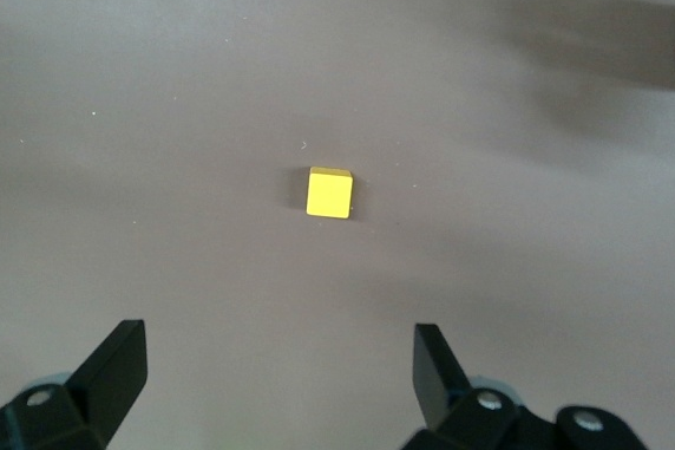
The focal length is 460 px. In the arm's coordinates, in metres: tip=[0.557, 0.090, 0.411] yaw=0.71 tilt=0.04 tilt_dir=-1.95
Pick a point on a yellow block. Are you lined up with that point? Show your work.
Yellow block: pixel (331, 184)
Spot straight below the gripper: (313, 177)
Offset right in the image ≈ 0.020 m
Offset up in the image ≈ -0.009 m
Image right, in the arm's axes = (cos(yaw), sin(yaw)) = (cos(0.71), sin(0.71)) = (0.758, 0.652)
Image up, in the arm's axes = (-sin(yaw), cos(yaw)) = (-0.652, 0.758)
Move = offset right × image right + offset up × image up = 0.020 × (0.758, 0.652) + (-0.009) × (-0.652, 0.758) = (0.021, 0.006) m
Goal = tip + move = (0.557, 0.090) + (0.021, 0.006) = (0.578, 0.096) m
Length of the move = √(0.021² + 0.006²) = 0.022 m
Lined up (within 0.02 m)? 0.022 ≥ 0.02, so no
